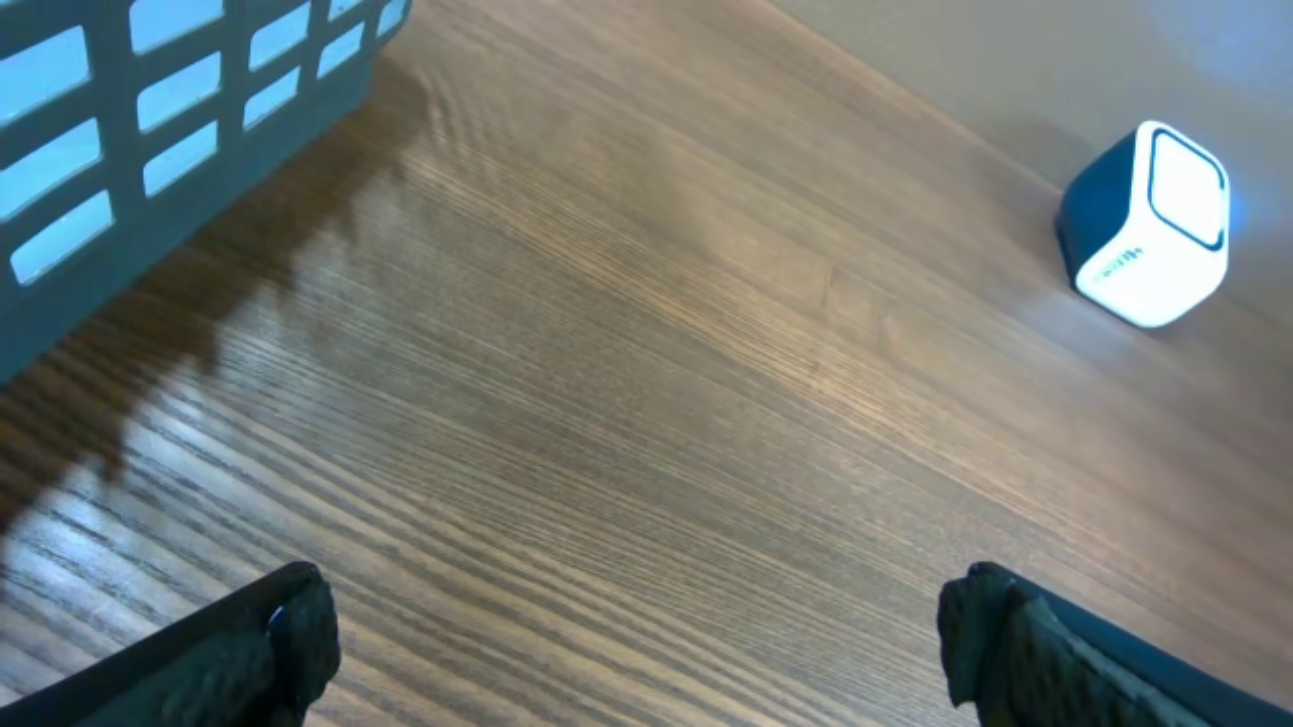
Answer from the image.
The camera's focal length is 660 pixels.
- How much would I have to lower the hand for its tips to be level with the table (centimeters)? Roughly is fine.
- The tips are 11 centimeters up.
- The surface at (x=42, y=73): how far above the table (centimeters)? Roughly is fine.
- Its height is 9 centimeters.
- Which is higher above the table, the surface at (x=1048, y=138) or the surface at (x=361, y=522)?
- The surface at (x=1048, y=138) is higher.
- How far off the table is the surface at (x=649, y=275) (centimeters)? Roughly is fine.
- It's 0 centimeters up.
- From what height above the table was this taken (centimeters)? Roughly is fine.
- It's 20 centimeters up.
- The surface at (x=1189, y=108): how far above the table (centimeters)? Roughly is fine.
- Its height is 10 centimeters.
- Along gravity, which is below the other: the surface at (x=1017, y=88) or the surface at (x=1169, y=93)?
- It's the surface at (x=1017, y=88).
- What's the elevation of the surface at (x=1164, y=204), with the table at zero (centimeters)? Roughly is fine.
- Its height is 7 centimeters.
